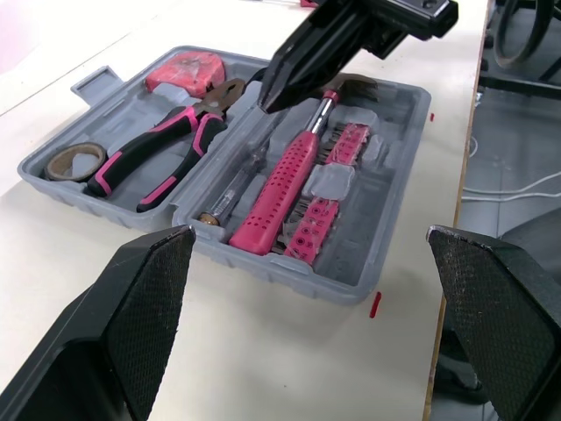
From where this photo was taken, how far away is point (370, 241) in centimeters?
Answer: roughly 20 cm
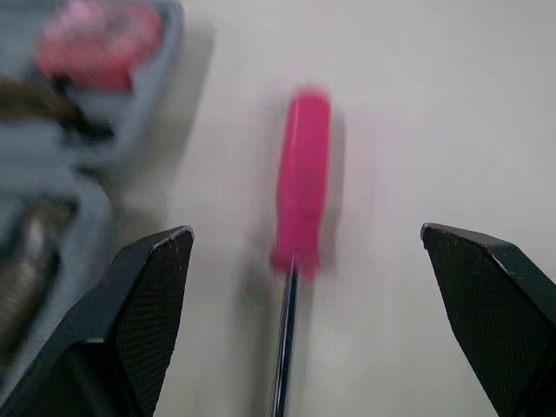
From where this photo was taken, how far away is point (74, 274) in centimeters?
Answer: roughly 11 cm
